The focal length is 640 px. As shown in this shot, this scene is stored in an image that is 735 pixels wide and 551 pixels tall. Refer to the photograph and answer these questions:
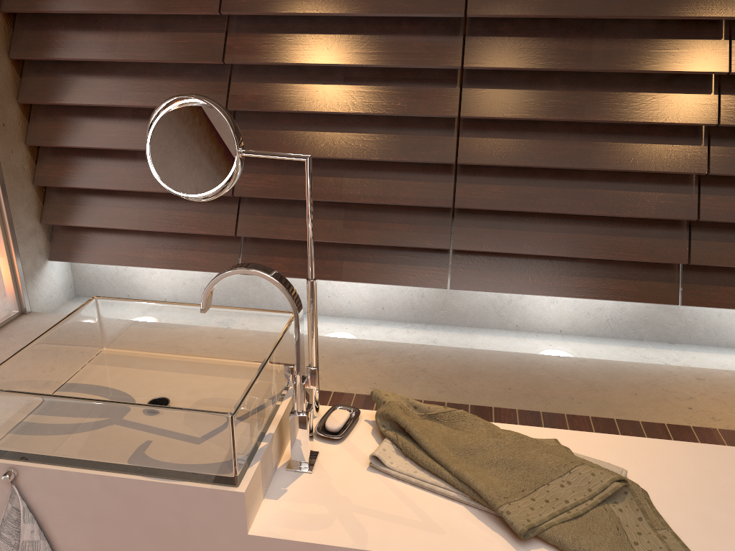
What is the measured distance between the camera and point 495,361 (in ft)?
8.68

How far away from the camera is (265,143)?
2761mm

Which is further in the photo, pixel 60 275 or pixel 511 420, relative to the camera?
pixel 60 275

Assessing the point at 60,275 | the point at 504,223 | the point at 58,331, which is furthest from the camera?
the point at 60,275

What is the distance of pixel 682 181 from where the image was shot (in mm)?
2596

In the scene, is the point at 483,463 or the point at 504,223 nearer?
the point at 483,463

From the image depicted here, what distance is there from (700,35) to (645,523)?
2.09m

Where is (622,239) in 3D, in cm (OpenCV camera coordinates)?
(108, -15, 269)

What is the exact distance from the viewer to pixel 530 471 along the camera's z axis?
102 cm

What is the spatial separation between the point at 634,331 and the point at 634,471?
2048mm

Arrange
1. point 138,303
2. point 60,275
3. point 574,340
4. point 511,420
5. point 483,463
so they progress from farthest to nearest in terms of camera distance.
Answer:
point 60,275, point 574,340, point 511,420, point 138,303, point 483,463

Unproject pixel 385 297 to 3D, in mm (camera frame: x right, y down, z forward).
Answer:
(86, 107, 3112)

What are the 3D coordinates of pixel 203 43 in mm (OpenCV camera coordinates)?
(-685, -970, 2659)

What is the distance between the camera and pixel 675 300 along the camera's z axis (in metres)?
2.71

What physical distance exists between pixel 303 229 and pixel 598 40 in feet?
4.69

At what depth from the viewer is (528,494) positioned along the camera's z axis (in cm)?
99

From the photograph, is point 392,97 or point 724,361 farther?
point 724,361

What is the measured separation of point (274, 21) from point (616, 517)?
2.32 meters

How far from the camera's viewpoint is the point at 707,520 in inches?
38.5

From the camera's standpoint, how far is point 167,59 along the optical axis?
2.67m

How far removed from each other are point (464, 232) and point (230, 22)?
1326mm

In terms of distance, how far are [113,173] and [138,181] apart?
0.43ft

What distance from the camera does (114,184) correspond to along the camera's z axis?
2.93 meters
